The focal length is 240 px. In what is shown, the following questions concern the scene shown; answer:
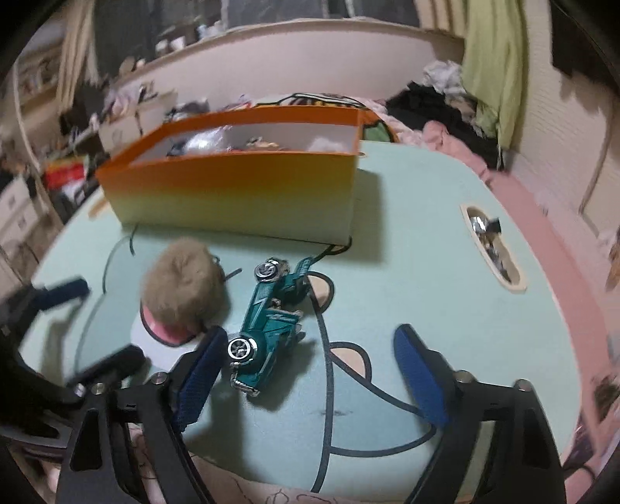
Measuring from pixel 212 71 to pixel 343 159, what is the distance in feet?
5.09

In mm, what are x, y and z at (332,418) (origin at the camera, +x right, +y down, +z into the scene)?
(11, 73, 95)

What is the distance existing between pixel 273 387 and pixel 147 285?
0.09 metres

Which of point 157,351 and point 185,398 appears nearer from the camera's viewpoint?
point 185,398

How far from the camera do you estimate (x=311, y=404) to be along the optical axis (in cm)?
10.1

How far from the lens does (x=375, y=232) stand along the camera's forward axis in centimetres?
17.9

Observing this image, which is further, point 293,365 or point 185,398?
point 293,365

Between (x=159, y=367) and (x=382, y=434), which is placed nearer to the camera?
(x=382, y=434)

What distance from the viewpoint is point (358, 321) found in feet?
0.43

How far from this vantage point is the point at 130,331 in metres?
0.12

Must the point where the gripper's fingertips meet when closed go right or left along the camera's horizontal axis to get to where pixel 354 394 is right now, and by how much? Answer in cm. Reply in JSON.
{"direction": "right", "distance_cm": 2.2}

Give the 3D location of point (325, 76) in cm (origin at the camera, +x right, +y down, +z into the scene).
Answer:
(9.6, -106.3, 105.9)

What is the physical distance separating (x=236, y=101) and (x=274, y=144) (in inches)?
52.62

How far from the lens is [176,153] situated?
0.20 m

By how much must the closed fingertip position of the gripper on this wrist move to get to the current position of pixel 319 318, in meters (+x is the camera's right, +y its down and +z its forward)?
(0.005, -0.005, 0.004)

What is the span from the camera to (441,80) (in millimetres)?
860

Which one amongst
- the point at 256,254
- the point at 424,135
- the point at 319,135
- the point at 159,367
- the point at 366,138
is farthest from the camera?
the point at 424,135

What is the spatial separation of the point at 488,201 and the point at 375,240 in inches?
6.68

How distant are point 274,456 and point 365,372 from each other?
0.06 metres

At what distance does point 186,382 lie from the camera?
6.9 cm

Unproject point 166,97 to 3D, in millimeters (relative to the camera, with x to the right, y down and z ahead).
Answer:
(-911, -1064, 1053)

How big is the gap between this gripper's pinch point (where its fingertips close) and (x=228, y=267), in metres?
0.07

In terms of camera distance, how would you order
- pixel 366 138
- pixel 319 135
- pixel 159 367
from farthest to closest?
pixel 366 138, pixel 319 135, pixel 159 367

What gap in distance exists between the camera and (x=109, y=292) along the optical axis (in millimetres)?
139

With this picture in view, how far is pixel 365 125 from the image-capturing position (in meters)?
0.31

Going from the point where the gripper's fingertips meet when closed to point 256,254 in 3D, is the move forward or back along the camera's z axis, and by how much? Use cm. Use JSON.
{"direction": "forward", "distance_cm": 3.8}
